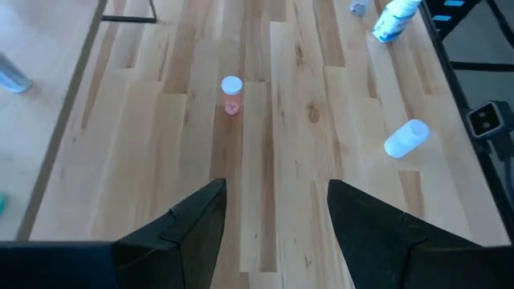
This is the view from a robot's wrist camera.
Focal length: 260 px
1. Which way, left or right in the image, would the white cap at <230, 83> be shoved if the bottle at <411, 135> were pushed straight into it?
left
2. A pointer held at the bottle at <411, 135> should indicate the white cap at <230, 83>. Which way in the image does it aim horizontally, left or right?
left
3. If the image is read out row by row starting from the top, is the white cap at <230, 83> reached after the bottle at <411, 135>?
no
